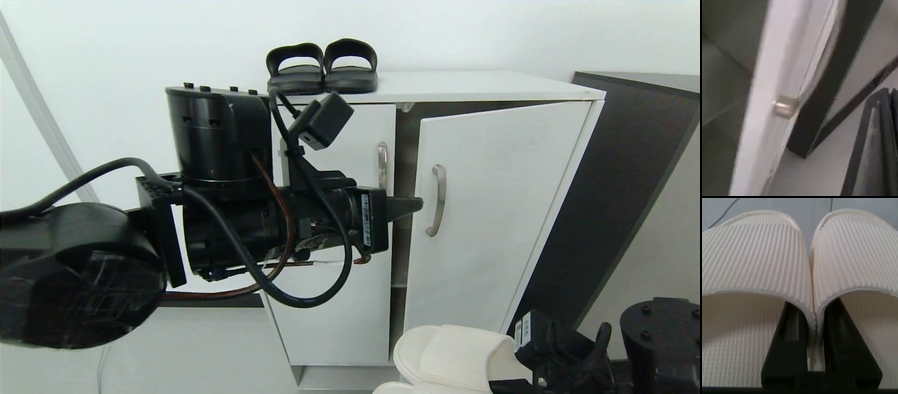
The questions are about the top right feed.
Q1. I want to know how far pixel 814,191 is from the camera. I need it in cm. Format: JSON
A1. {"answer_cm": 84.3}

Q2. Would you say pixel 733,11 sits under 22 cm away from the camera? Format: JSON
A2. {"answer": false}

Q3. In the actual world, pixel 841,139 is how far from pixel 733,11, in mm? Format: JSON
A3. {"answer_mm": 667}

